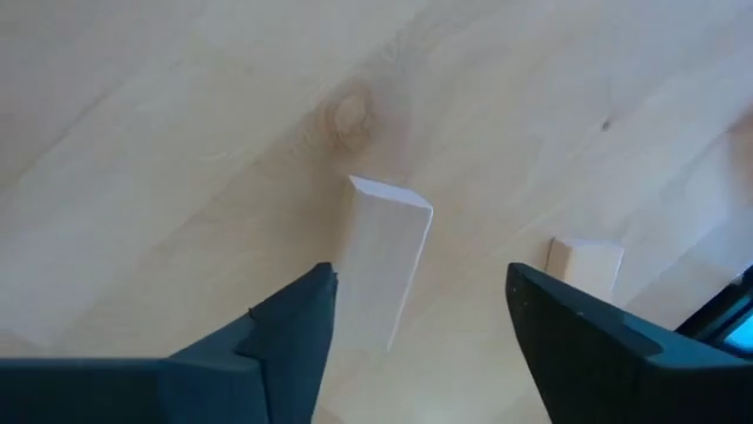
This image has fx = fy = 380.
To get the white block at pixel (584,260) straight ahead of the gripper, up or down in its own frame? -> down
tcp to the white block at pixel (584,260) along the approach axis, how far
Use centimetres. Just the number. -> 7.5
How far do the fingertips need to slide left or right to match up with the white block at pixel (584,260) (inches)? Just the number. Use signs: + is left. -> -3.6
